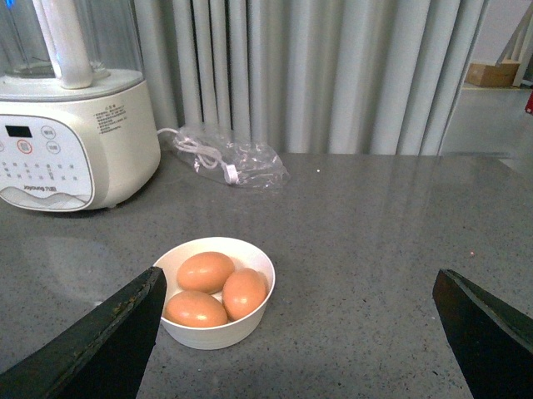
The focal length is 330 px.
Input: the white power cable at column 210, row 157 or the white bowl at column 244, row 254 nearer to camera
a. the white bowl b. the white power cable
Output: a
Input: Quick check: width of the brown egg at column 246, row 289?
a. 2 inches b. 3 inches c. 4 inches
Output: a
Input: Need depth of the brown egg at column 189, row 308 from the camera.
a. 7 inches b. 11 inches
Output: b
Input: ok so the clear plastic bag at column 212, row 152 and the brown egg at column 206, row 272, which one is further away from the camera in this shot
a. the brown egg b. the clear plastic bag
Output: b
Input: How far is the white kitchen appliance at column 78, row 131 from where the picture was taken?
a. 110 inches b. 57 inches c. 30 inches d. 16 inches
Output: d
